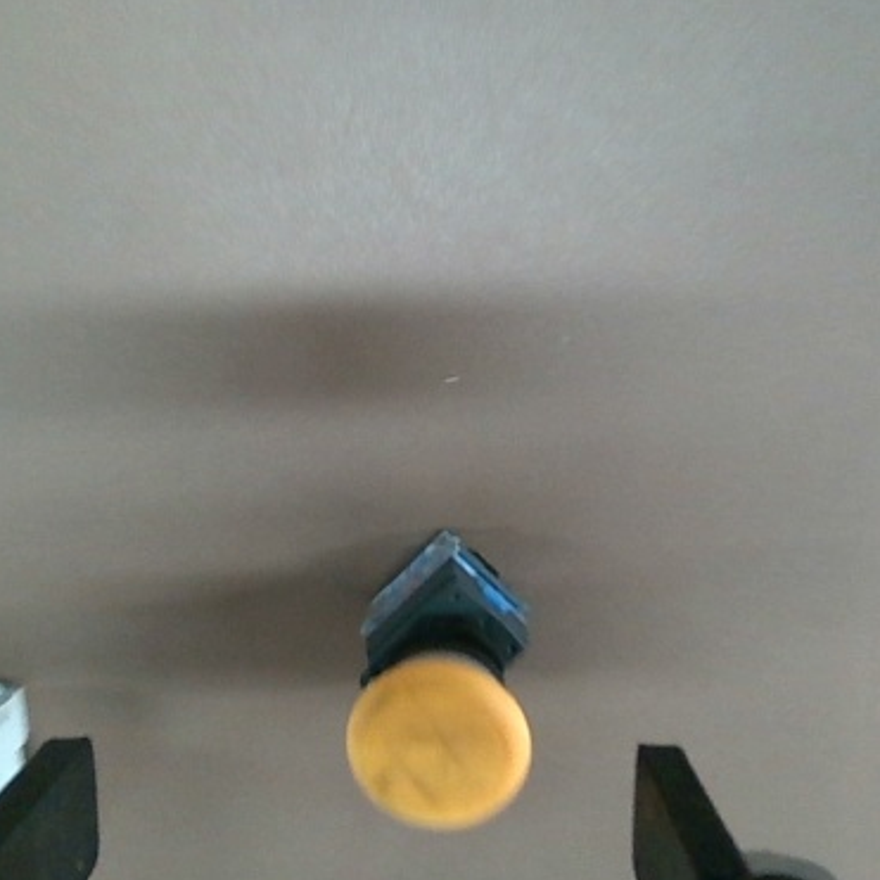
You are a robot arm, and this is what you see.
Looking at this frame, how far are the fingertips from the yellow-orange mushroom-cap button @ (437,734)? 2.8 centimetres in a straight line.
